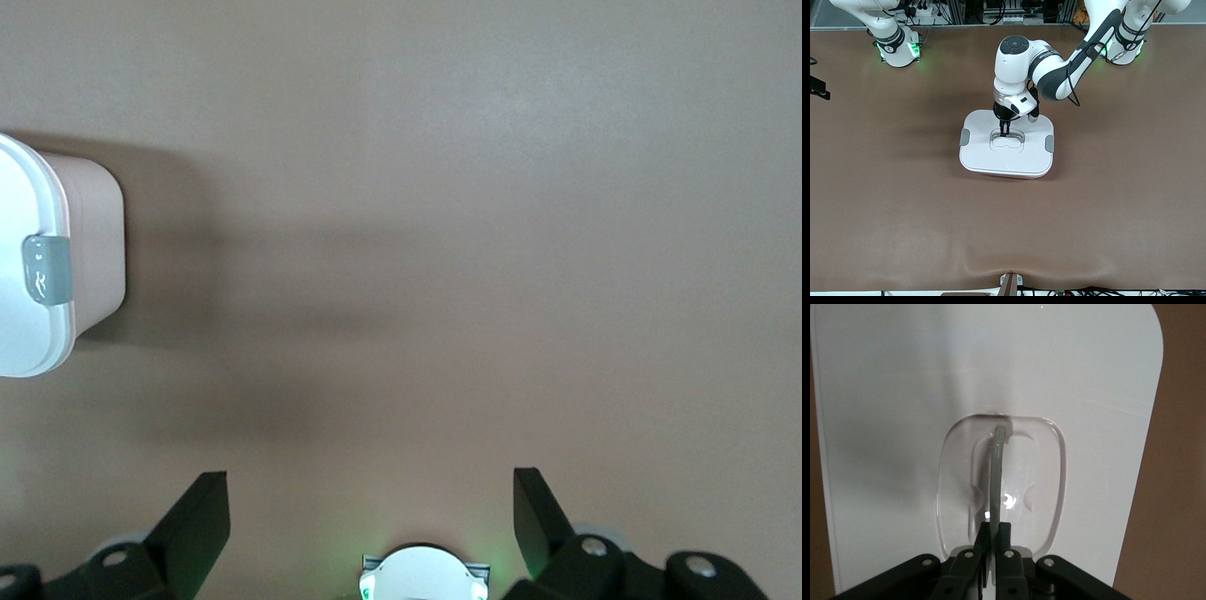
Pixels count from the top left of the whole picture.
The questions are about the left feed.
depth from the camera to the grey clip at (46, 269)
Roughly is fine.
17 inches
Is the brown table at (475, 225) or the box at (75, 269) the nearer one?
The box
